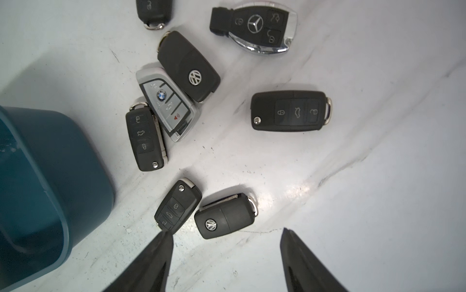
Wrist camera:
Query: Suppose an object were set at the exact midpoint of the black key near (182, 200) and the car key near (290, 111). Would it show up right of the black key near (182, 200) in the image?
Result: Yes.
Query: Scanning the image like a line of English text, which would you come to first, the car key near (290, 111) or the flip key near (188, 68)?
Result: The flip key.
